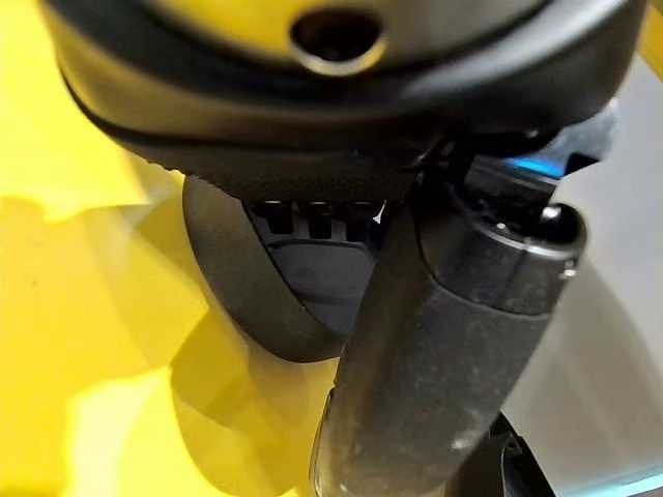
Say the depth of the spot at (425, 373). 65 millimeters
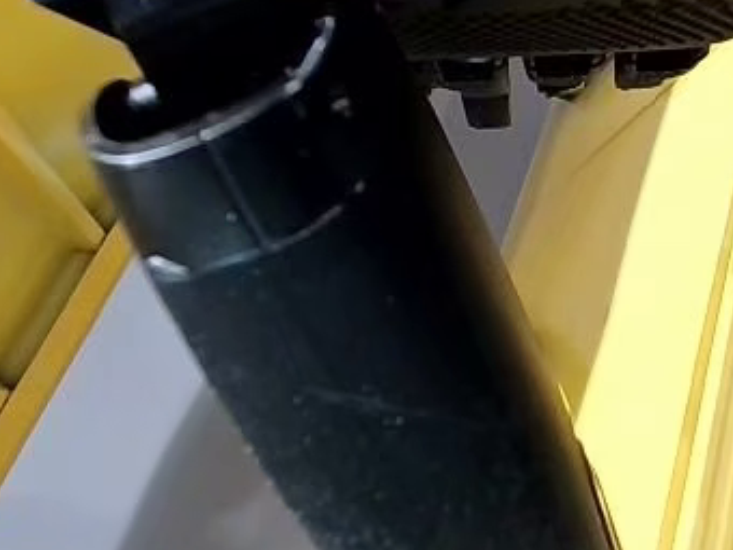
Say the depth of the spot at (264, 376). 64 millimeters
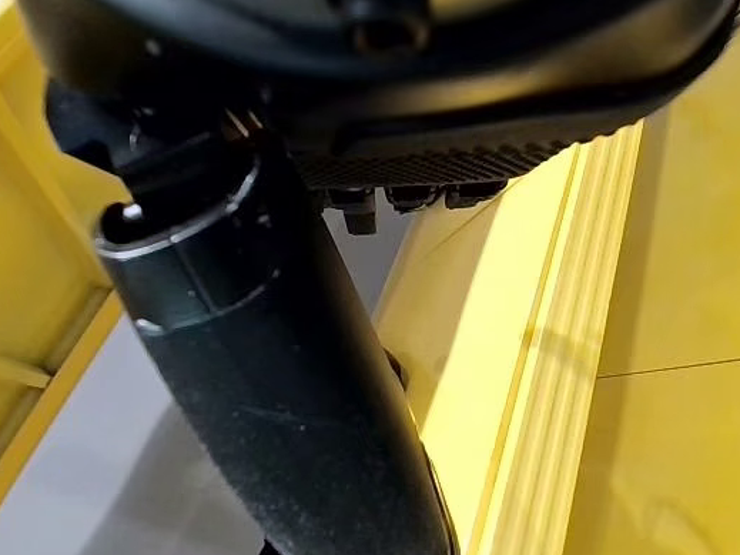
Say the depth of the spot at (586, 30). 50 millimeters
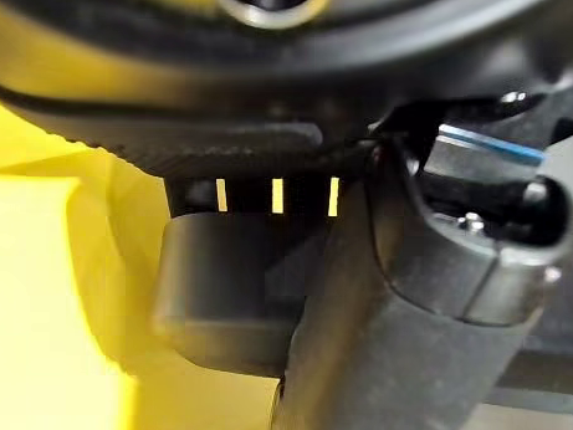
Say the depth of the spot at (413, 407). 61 millimeters
